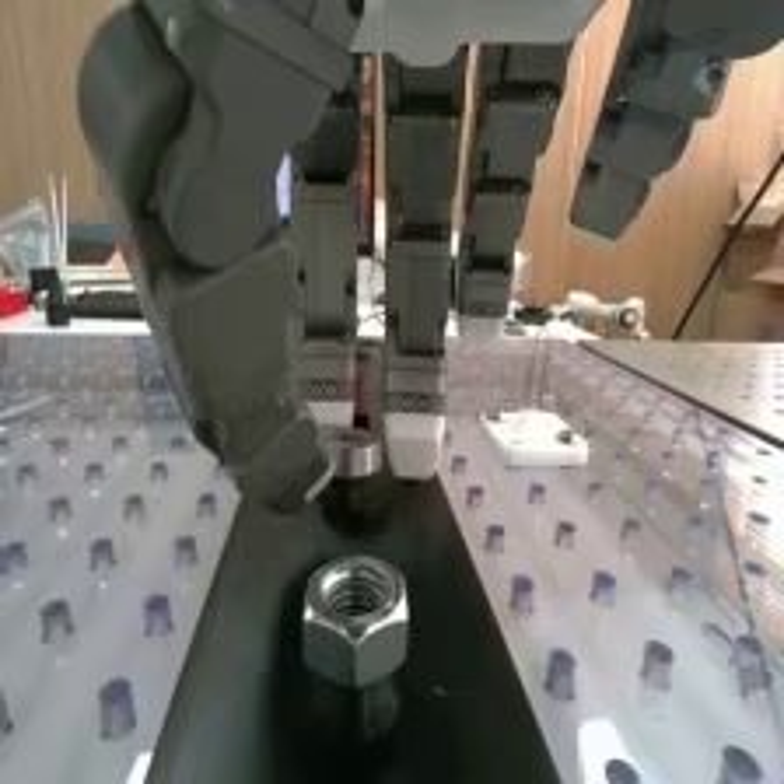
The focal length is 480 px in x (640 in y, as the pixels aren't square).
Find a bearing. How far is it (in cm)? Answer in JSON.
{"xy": [355, 453], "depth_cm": 14.4}
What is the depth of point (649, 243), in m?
2.778
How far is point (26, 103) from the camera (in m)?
2.322
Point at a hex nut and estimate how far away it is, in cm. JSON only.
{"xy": [355, 621], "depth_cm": 8.0}
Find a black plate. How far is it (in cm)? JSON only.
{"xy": [460, 656], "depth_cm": 9.9}
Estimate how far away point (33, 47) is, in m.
2.296
